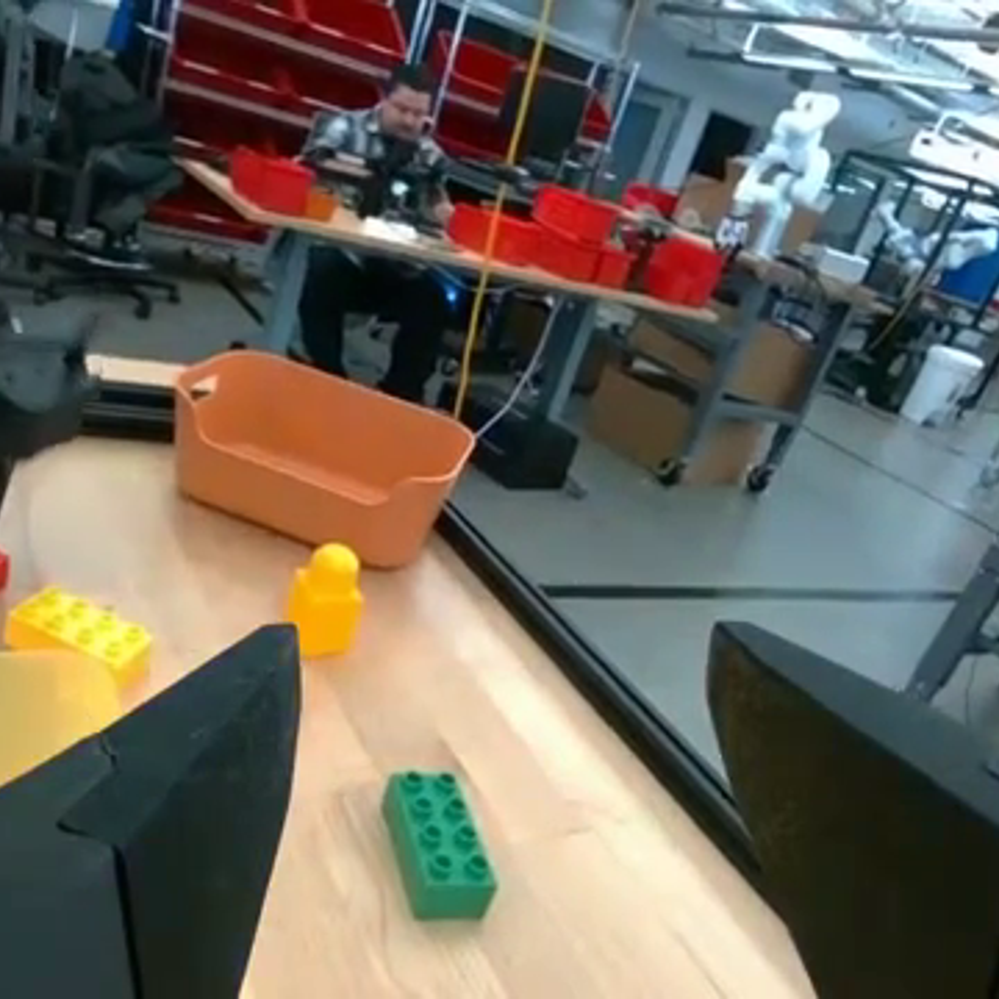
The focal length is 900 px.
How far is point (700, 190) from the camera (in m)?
3.616
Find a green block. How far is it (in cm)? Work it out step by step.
Position in the image: (445, 869)
Endpoints: (415, 772), (460, 917)
Span in pixels = √((460 - 415)² + (917 - 772)²) = 152 px
Real span ≈ 6.3 cm
Distance from the camera = focal length · real span / span in pixels = 900 · 6.3 / 152 = 37.3 cm
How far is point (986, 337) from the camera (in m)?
5.013
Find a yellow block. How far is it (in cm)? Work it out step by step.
Position in the image: (56, 620)
Endpoints: (14, 609), (148, 662)
Span in pixels = √((148 - 14)² + (662 - 609)²) = 144 px
Real span ≈ 6.7 cm
Distance from the camera = focal length · real span / span in pixels = 900 · 6.7 / 144 = 41.9 cm
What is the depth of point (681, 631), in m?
2.536
